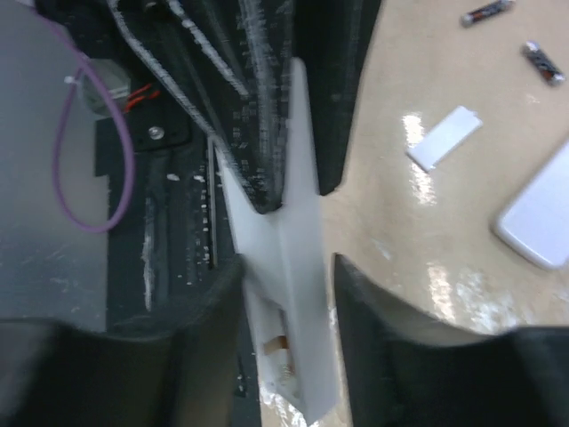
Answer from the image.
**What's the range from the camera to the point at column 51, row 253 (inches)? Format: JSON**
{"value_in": 14.6}

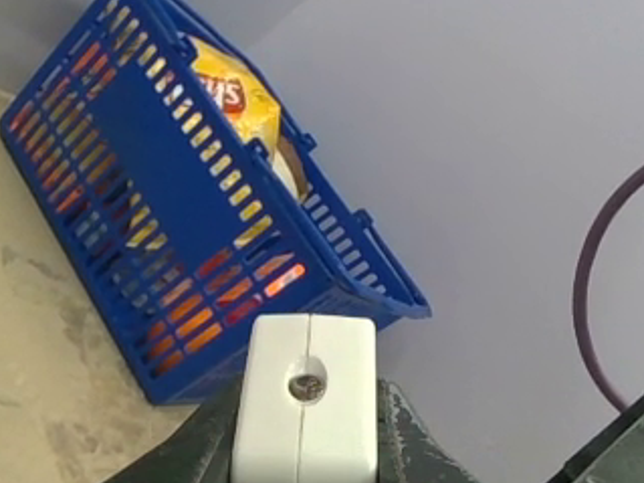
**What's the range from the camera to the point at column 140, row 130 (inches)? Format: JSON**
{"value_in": 27.3}

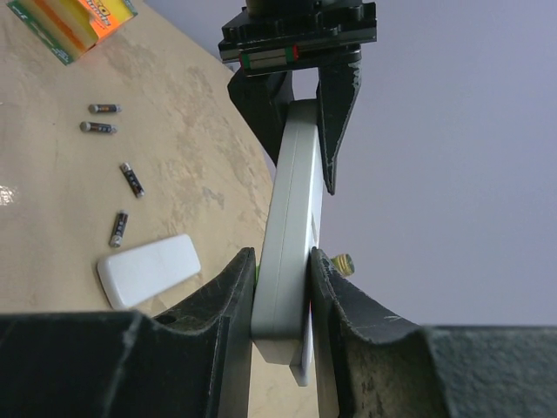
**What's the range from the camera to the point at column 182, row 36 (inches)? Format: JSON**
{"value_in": 25.8}

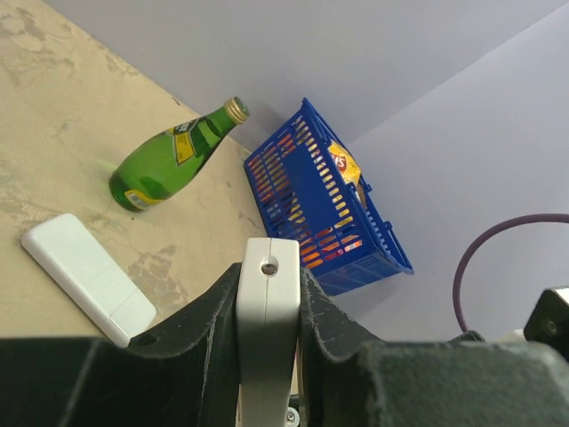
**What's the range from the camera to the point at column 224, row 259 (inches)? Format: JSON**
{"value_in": 21.6}

